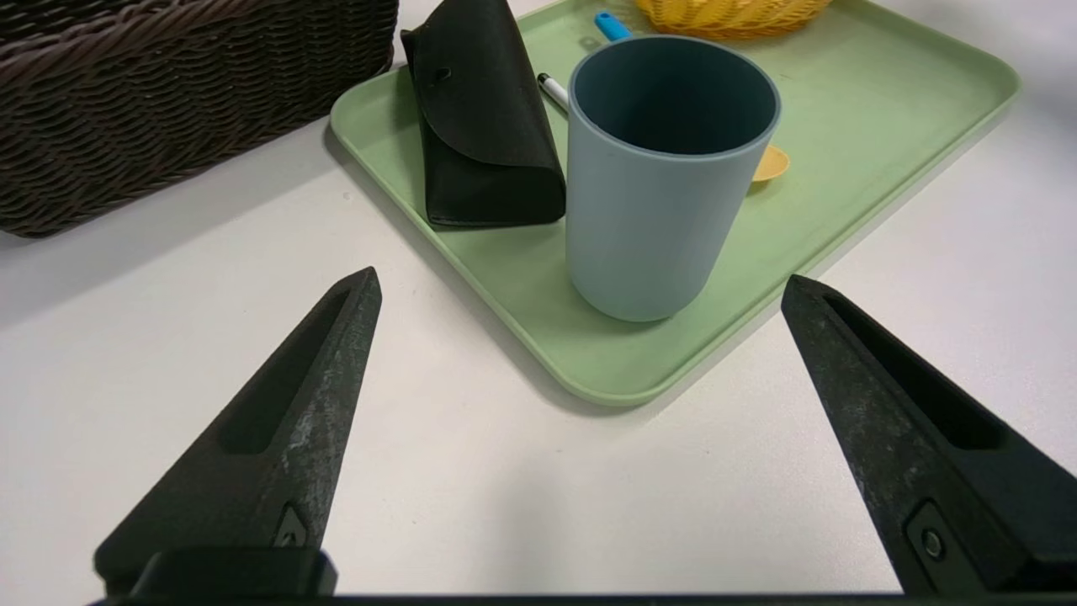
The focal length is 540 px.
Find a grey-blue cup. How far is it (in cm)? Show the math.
Position in the image: (675, 106)
Opposite edges: (586, 300), (700, 39)
Size in pixels = sqrt((700 - 586)**2 + (300 - 39)**2) = 285 px
Actual size ~ 11.6 cm
Distance from the camera = focal length * actual size / size in pixels = 540 * 11.6 / 285 = 22.0 cm
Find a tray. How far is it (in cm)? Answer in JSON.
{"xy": [892, 89], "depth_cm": 36.4}
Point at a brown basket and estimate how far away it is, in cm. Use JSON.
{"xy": [151, 85], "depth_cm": 25.5}
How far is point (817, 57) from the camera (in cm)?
38.4
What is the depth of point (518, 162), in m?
0.269
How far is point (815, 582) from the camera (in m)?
0.200
